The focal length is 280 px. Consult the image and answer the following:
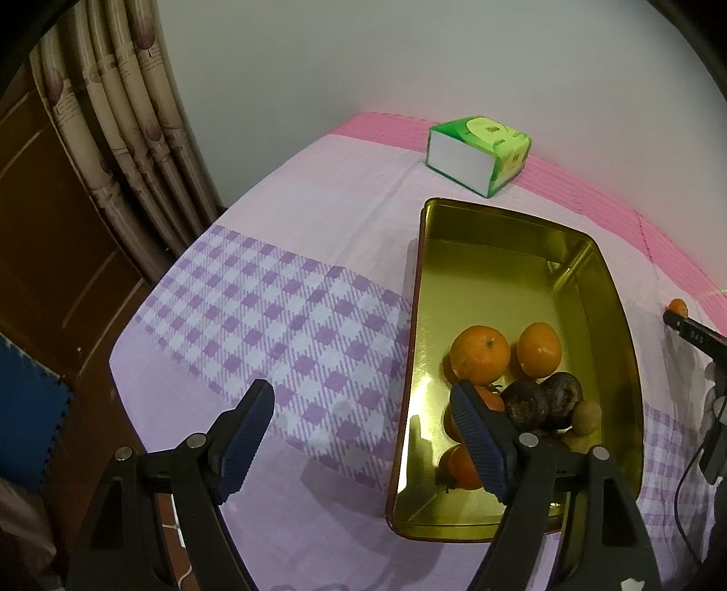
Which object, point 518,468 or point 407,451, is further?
point 407,451

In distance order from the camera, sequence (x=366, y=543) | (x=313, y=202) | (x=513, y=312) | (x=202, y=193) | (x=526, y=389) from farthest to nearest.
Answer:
(x=202, y=193)
(x=313, y=202)
(x=513, y=312)
(x=526, y=389)
(x=366, y=543)

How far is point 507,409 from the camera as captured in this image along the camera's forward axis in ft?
0.50

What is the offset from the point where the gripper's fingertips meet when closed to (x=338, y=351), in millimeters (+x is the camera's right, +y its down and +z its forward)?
(-16, -6, 65)

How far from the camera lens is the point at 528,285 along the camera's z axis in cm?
22.2

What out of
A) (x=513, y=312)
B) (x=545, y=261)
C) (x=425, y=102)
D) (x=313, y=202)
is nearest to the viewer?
(x=513, y=312)

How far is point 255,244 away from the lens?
257 millimetres

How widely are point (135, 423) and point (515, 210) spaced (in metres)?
0.45

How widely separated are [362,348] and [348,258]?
8.5 cm

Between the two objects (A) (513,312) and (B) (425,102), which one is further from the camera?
(B) (425,102)

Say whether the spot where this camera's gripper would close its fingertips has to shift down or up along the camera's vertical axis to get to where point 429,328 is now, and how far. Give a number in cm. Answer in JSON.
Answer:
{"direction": "up", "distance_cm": 2.1}

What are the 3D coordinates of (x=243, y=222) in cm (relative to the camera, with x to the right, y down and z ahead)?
(-12.9, -9.5, 27.6)

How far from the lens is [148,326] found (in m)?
0.21

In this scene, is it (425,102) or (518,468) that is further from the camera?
(425,102)

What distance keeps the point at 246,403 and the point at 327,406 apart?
0.310 feet

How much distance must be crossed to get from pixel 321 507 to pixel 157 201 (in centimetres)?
100.5

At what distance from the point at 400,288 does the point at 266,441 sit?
15.2 cm

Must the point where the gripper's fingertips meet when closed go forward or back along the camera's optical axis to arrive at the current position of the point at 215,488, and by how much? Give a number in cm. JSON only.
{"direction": "back", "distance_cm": 7.4}

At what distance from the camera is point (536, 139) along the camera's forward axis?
13.80 inches

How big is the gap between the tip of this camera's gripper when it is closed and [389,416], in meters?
0.06

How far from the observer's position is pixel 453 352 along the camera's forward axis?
0.17 metres

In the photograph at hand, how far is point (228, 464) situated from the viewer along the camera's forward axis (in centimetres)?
6.5

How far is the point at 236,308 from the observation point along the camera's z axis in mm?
219

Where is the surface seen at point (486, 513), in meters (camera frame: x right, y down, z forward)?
(0.080, 0.130, 0.131)

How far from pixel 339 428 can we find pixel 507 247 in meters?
0.22

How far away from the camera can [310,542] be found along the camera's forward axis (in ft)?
0.42

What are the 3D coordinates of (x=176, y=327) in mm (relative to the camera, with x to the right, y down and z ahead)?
(-166, 15, 211)
